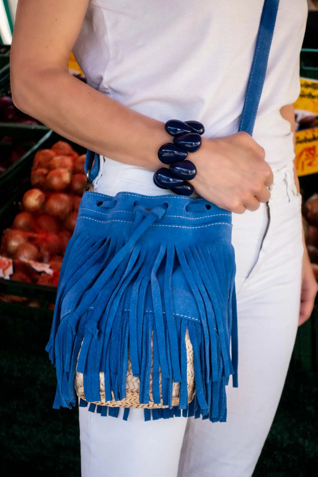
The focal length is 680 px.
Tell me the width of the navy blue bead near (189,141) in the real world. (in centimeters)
2.2 cm, roughly.
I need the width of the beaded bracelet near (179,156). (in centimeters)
4.4 cm wide.
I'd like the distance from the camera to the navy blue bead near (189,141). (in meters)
Close to 0.785 m.
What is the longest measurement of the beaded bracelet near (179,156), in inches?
I'd say 3.3 in.
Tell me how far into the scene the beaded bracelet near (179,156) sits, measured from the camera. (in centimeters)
Looks like 78.9 cm.
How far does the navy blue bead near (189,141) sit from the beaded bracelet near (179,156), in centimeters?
I'd say 2.0 cm.
